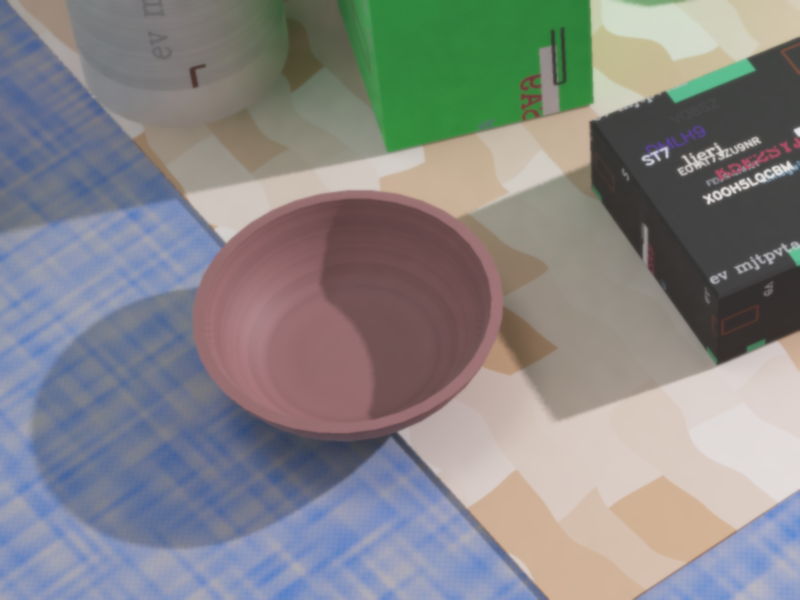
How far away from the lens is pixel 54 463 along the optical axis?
698 mm

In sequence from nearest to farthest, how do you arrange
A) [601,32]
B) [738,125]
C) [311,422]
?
[311,422]
[738,125]
[601,32]

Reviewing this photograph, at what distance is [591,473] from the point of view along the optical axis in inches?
26.81

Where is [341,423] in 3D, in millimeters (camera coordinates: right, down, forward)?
(-14, 30, 668)

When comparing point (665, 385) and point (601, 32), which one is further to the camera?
point (601, 32)

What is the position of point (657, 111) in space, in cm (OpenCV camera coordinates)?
(6.8, -5.0, 71.8)

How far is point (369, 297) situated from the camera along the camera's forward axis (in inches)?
28.24

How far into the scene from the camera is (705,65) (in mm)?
766

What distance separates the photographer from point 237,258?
70.7cm

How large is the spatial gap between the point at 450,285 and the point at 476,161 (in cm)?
5.5

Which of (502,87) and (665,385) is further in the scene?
(502,87)

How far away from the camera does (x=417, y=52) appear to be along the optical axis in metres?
0.73

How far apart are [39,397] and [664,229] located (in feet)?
0.55

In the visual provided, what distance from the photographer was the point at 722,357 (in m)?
0.70

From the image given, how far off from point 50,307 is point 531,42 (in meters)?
0.15

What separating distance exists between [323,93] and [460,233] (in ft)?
0.29

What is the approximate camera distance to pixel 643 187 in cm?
70.2
